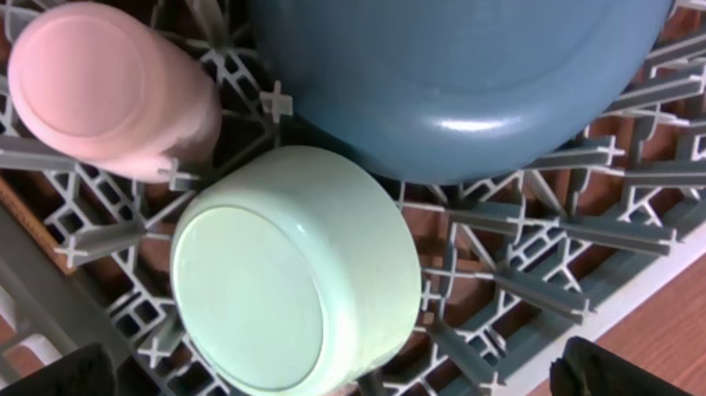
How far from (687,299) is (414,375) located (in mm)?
200

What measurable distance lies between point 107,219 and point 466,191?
21.5 centimetres

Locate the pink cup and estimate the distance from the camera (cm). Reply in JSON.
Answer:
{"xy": [111, 85], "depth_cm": 16.0}

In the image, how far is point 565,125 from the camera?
208 mm

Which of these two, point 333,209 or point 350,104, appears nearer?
point 333,209

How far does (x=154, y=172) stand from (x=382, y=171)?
0.347ft

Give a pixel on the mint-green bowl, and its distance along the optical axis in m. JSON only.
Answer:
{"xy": [291, 294], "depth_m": 0.170}

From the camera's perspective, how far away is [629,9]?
196 millimetres

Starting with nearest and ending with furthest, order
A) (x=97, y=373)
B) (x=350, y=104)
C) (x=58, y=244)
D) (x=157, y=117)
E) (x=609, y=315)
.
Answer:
(x=97, y=373)
(x=157, y=117)
(x=350, y=104)
(x=58, y=244)
(x=609, y=315)

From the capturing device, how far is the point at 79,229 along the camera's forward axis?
0.817 feet

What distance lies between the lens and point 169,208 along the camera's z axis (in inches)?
9.94

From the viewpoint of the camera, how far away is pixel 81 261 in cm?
17.9

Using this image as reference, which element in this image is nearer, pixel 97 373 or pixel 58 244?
pixel 97 373

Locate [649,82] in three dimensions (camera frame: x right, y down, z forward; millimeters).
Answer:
(154, -60, 244)

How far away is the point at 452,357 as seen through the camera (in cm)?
23.9

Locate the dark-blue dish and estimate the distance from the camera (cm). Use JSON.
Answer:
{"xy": [470, 51], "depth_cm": 19.1}

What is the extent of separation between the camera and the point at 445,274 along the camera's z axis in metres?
0.272

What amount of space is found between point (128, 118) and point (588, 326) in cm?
27.9

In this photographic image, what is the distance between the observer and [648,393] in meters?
0.071

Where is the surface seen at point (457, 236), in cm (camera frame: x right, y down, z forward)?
(6.5, 2.4, 28.7)
